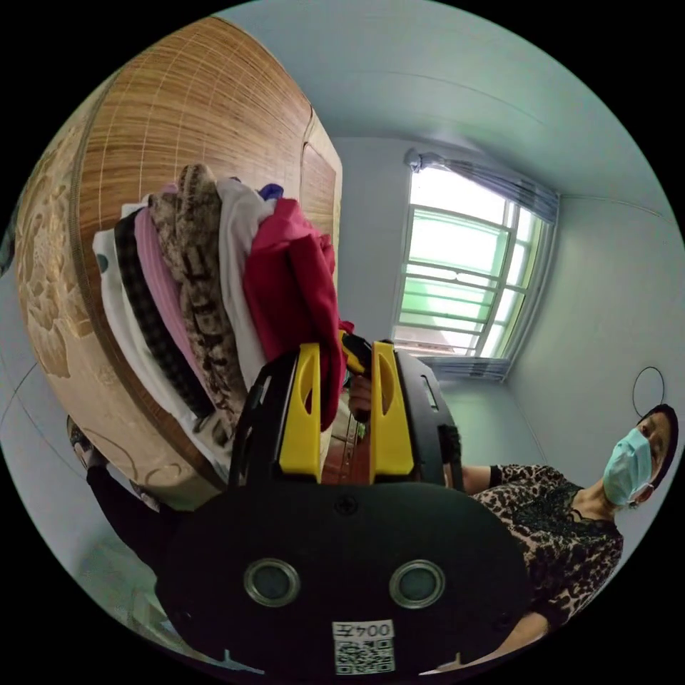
Pixel (477, 337) nearer to the lens than pixel (439, 225)? no
Pixel (419, 298) or pixel (390, 220): which one is farther away from the camera? pixel (419, 298)
Say the depth of pixel (489, 247). approximately 1.96 m
How far apart are pixel (489, 247) and pixel (477, 337) in real space, point to point? approximately 1.36 m
I'd like to know the distance between pixel (508, 453) and pixel (412, 207). approximately 3.16 m
